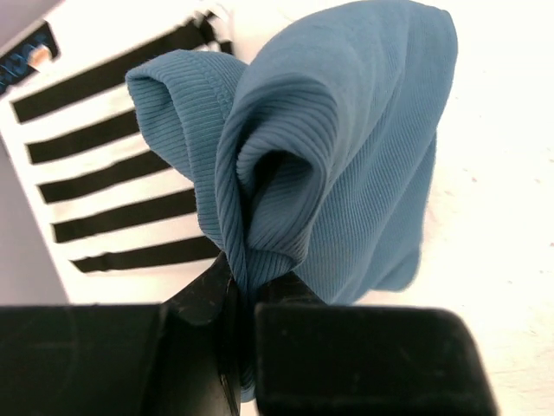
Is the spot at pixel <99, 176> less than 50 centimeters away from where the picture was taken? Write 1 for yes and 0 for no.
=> 1
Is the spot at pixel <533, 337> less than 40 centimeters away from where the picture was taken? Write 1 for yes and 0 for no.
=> 1
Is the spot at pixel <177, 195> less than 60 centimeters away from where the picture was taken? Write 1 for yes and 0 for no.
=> 1
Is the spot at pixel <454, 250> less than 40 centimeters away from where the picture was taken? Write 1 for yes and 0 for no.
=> 1
